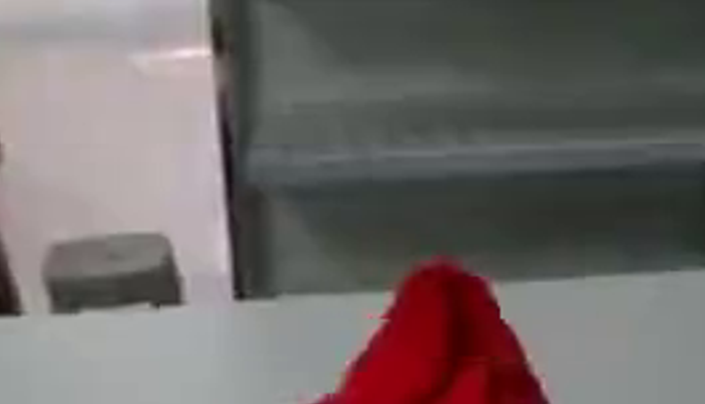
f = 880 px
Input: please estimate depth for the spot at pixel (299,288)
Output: 1.74 meters
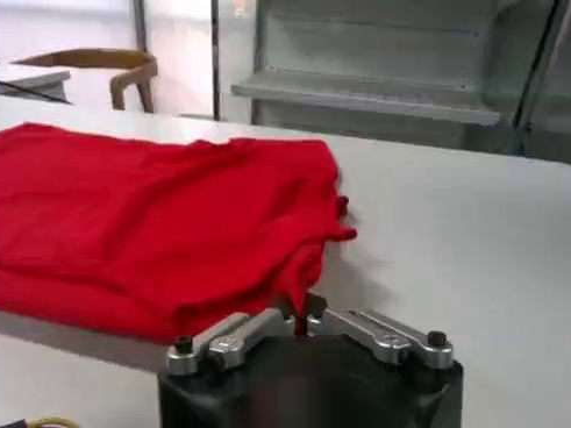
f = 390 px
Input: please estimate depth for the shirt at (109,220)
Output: 0.33 meters
